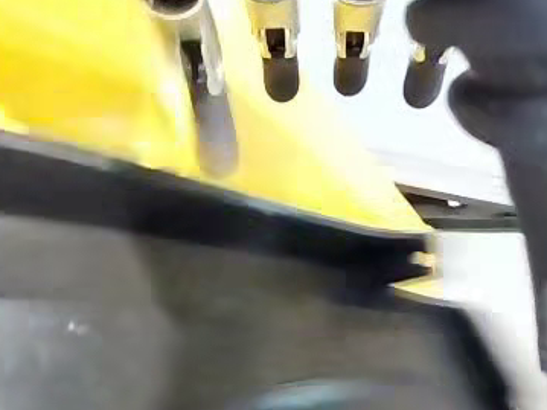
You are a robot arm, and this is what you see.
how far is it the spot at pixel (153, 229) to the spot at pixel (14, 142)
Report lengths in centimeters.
I get 4.3 cm.
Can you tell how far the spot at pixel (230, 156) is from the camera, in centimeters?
16.3 cm or so.
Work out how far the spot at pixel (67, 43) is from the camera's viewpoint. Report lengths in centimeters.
Roughly 19.1 cm.
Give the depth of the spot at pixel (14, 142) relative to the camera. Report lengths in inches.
Approximately 4.4 in.
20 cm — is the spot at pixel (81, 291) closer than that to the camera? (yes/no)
Yes
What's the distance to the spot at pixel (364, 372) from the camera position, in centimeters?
It's roughly 15.8 cm from the lens.
